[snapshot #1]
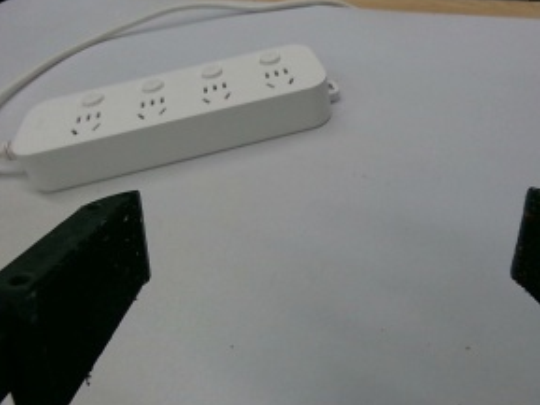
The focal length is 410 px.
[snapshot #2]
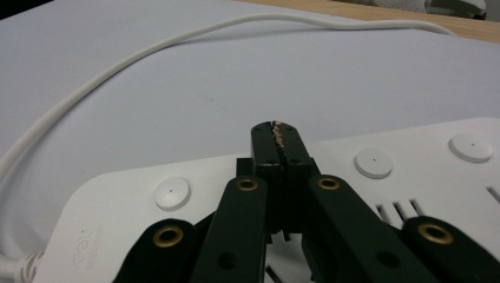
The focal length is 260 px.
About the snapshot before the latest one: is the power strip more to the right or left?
left
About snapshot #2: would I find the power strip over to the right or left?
right
